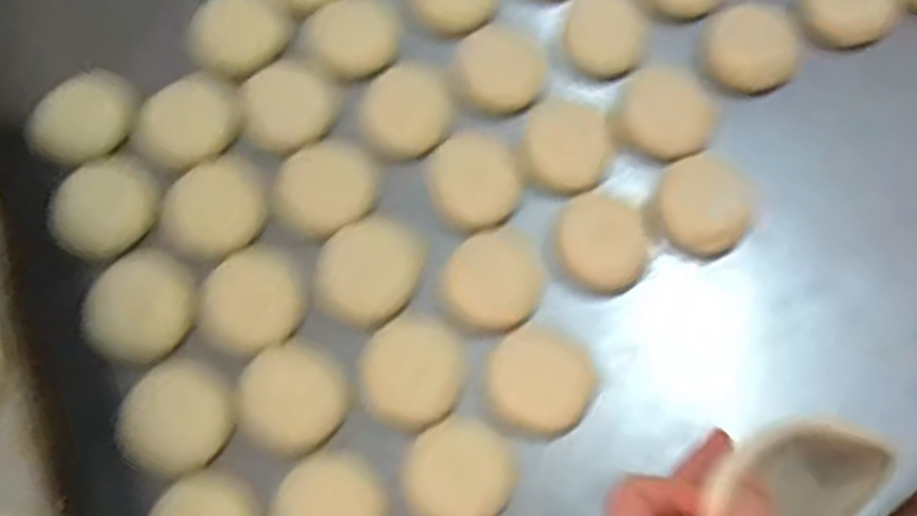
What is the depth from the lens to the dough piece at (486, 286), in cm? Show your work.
Edges: (496, 229), (496, 332)
True span parallel to the image plane ≈ 6.9 cm
Span in the image = 332 - 229 = 103 px
Focal length ≈ 900 px
Distance = focal length * true span / span in the image = 900 * 6.9 / 103 = 60.3 cm
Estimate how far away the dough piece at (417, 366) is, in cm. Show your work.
Edges: (411, 314), (411, 431)
True span parallel to the image plane ≈ 7.6 cm
Span in the image = 431 - 314 = 117 px
Distance = focal length * true span / span in the image = 900 * 7.6 / 117 = 58.5 cm
